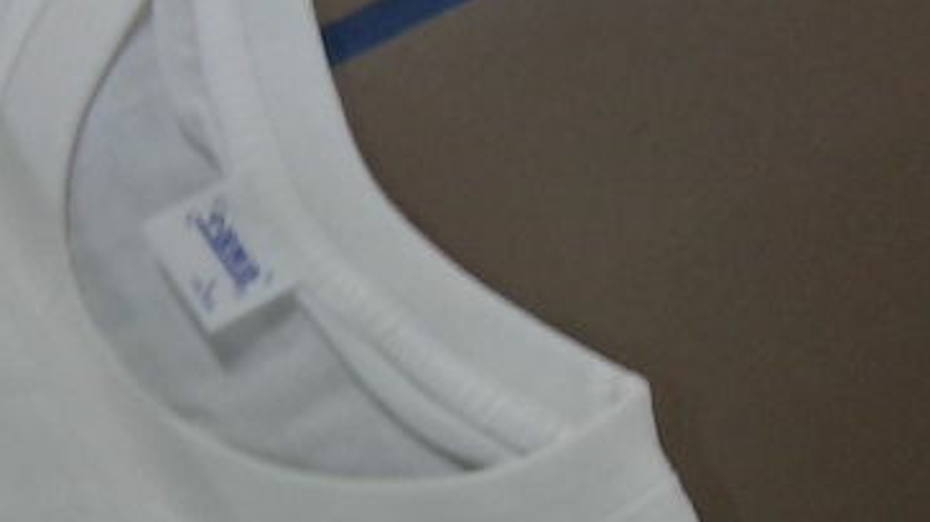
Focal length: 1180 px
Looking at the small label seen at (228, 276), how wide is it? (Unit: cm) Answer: 2.2 cm
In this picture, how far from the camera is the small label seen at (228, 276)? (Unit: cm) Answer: 26.6 cm
